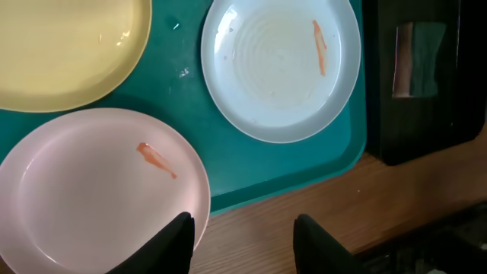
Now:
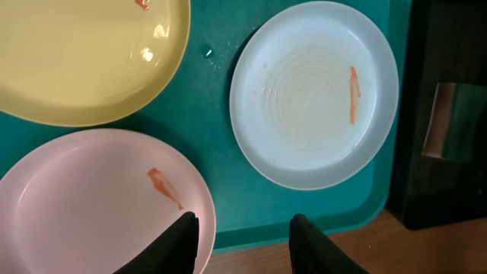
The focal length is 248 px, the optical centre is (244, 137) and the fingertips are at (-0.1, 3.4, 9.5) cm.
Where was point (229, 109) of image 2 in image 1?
[204, 77]
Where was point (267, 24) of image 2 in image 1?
out of view
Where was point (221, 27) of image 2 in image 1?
out of view
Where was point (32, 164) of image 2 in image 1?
[27, 150]
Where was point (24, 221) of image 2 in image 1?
[29, 204]
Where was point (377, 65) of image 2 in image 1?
[336, 16]
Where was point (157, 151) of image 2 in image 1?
[144, 125]
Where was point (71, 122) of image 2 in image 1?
[55, 107]
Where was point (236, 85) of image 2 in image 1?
[206, 53]
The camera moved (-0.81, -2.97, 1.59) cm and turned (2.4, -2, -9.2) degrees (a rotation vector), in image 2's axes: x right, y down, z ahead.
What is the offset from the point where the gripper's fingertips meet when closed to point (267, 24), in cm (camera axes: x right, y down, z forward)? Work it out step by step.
Same point in image 1: out of view, so can't triangulate
Depth by eye ≈ 22.2 cm
Right of the camera = (x − centre x) × depth ÷ focal length = (267 − 244) × 22.2 ÷ 248 = 2.1 cm
Down from the camera = (y − centre y) × depth ÷ focal length = (24 − 137) × 22.2 ÷ 248 = -10.1 cm
From the fingertips = (right, down, depth) − fingertips = (2.1, -10.1, 22.2) − (-0.1, 3.4, 9.5) = (2.2, -13.5, 12.7) cm
Between the fingers? no
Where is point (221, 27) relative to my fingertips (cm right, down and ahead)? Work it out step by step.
Same point in image 1: out of view, so can't triangulate
Depth by eye ≈ 22.9 cm
Right of the camera ≈ -2.2 cm
Down from the camera ≈ -10.3 cm
From the fingertips = (right, down, depth) − fingertips = (-2.2, -10.3, 22.9) − (-0.1, 3.4, 9.5) = (-2.1, -13.7, 13.4) cm
Between the fingers? no
